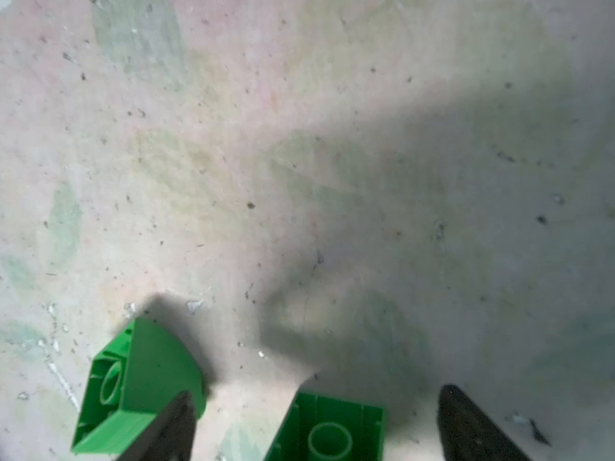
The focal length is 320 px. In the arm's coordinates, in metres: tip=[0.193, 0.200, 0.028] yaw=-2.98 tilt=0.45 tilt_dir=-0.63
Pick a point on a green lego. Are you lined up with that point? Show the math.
Green lego: at (145, 367)
Going straight down, the gripper lands at: (324, 371)
Error right in the image ≈ -0.059 m
Error up in the image ≈ 0.001 m
Image right, in the arm's axes = (cos(yaw), sin(yaw)) = (cos(-2.98), sin(-2.98)) = (-0.987, -0.161)
Image up, in the arm's axes = (-sin(yaw), cos(yaw)) = (0.161, -0.987)
Move = error right · image right + error up · image up = -0.059 · (-0.987, -0.161) + 0.001 · (0.161, -0.987) = (0.058, 0.009) m
Goal = tip + move = (0.193, 0.200) + (0.058, 0.009) = (0.251, 0.209) m
Distance to move = √(0.058² + 0.009²) = 0.059 m
Lined up (within 0.02 m)? 0.059 ≥ 0.02, so no
